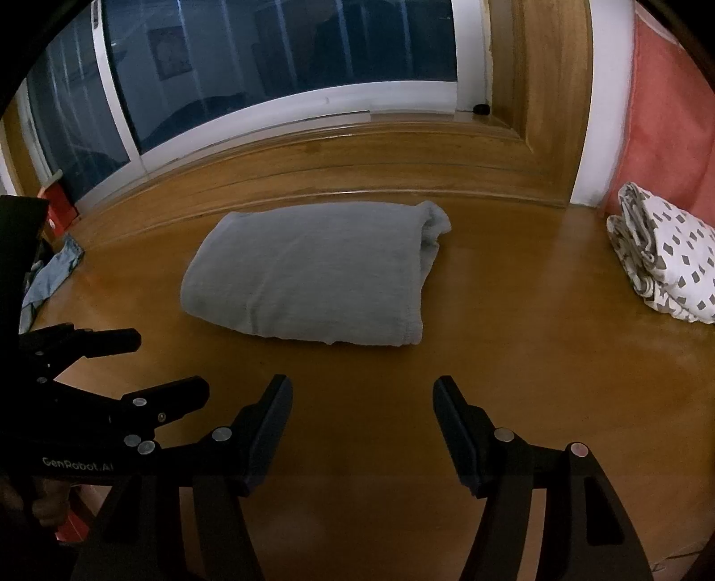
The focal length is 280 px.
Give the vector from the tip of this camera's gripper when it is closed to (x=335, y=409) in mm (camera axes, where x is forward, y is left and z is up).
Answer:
(30, 17, -26)

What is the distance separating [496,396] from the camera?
14.8 centimetres

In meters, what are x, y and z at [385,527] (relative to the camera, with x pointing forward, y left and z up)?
(0.109, -0.012, -0.116)

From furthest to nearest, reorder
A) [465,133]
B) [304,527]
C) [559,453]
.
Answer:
[465,133] > [304,527] > [559,453]

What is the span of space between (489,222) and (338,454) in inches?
10.21

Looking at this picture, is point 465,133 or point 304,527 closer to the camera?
point 304,527

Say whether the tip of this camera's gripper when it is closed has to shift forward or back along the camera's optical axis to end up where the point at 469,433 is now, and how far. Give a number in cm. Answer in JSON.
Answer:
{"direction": "back", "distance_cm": 5.3}

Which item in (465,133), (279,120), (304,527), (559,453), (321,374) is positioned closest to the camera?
(559,453)

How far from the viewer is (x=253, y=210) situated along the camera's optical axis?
350 mm

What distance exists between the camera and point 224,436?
2.84 inches

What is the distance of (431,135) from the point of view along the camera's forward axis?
0.254 m

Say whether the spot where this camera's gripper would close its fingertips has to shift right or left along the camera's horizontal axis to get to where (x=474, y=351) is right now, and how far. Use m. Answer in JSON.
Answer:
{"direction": "right", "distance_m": 0.074}

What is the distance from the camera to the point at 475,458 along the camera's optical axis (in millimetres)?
68

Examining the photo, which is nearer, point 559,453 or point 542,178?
point 559,453

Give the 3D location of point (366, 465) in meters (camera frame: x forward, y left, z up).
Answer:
(0.134, -0.003, -0.088)

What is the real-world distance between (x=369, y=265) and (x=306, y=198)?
0.221m

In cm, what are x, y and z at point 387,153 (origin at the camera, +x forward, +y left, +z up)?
(28.1, -3.0, 17.8)

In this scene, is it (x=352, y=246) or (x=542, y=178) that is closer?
(x=352, y=246)

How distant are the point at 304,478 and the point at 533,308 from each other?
0.201m

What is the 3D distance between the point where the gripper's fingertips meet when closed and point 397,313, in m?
0.048

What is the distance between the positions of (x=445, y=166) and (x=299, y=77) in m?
0.257

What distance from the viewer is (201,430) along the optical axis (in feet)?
0.506

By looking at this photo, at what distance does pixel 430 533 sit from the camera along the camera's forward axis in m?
0.102

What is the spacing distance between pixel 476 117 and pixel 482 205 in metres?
0.119

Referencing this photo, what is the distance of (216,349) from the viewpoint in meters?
0.199

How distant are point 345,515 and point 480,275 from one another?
0.202 m

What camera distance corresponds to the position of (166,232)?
37.8cm
